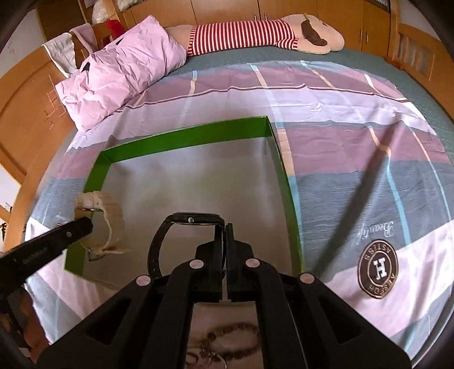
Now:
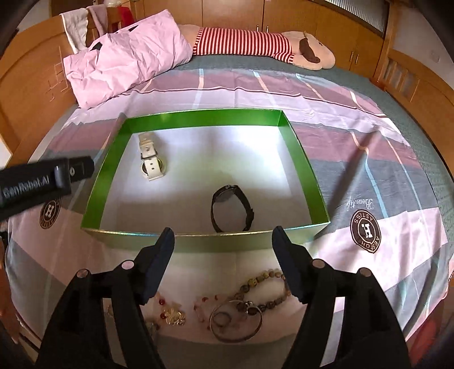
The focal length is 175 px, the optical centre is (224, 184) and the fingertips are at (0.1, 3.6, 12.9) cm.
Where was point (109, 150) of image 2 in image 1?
[88, 184]
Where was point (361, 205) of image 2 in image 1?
[378, 232]
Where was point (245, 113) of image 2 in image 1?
[229, 126]
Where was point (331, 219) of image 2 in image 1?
[331, 263]
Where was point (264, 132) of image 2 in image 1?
[253, 144]
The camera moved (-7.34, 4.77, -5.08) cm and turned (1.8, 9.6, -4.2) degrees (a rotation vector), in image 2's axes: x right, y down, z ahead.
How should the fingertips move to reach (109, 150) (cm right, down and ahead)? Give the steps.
In image 1: (88, 184)
Lens distortion: too large to triangulate
Depth by eye ~ 20.9 cm
Right of the camera ~ -16.6 cm
Down from the camera ~ -4.9 cm
From the fingertips = (right, down, depth) - fingertips = (-16.6, -4.9, 20.9) - (0.1, 3.6, 12.9) = (-16.7, -8.5, 8.0) cm
Would closing now pinch that exact spot? no
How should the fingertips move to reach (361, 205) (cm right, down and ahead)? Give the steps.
In image 1: (378, 232)
Lens distortion: too large to triangulate
Depth by eye ~ 24.1 cm
Right of the camera ~ 24.7 cm
Down from the camera ~ 3.7 cm
From the fingertips = (right, down, depth) - fingertips = (24.7, 3.7, 24.1) - (0.1, 3.6, 12.9) = (24.6, 0.1, 11.2) cm
Would closing now pinch that exact spot? no
